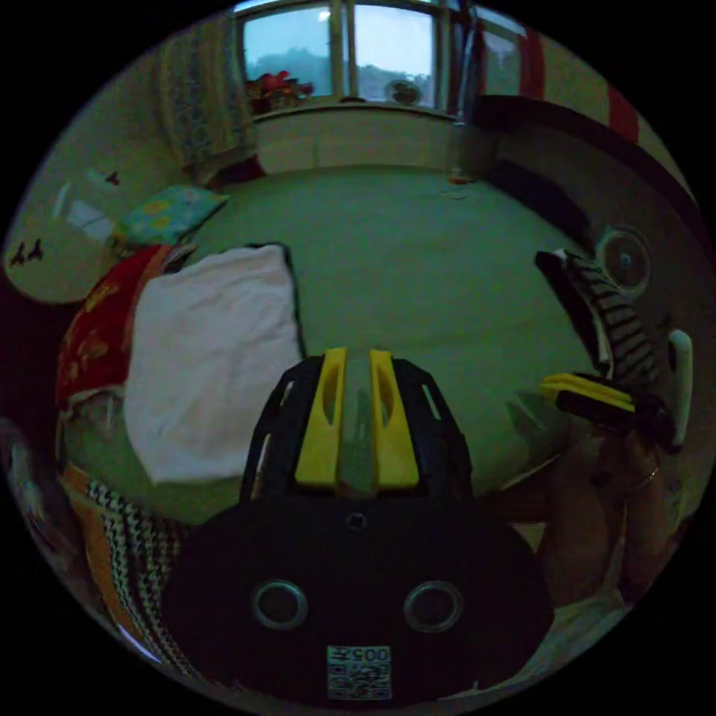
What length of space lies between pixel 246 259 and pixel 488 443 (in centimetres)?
68.4

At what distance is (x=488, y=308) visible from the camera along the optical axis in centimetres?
49.2

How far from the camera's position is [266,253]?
0.47 metres

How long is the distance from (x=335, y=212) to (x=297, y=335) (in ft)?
2.31

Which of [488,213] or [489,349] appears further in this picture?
[488,213]

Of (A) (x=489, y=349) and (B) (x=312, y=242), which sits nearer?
(A) (x=489, y=349)

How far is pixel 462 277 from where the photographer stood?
21.61 inches

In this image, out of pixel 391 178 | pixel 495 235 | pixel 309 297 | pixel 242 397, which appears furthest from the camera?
pixel 391 178

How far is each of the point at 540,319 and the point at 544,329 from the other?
0.04 metres

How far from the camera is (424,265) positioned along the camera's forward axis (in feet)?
1.86

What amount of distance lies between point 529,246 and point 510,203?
77.1 cm

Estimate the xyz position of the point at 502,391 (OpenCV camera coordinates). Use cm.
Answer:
(30.0, 5.5, 38.9)

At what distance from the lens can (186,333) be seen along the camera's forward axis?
34.6 centimetres

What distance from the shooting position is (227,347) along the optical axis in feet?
1.18

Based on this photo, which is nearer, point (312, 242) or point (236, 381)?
point (236, 381)

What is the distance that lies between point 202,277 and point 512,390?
0.77m

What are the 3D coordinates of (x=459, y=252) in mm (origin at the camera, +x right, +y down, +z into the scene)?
(328, -384, 606)

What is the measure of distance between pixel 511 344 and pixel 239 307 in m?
0.64

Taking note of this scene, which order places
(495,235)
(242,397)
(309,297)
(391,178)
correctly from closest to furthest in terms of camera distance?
(242,397) < (309,297) < (495,235) < (391,178)

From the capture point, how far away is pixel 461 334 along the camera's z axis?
45.8cm

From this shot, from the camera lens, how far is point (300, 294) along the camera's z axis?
50.5cm

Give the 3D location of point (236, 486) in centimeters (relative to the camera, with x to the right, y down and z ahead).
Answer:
(-25.0, 24.0, 33.3)

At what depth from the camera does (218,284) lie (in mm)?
400
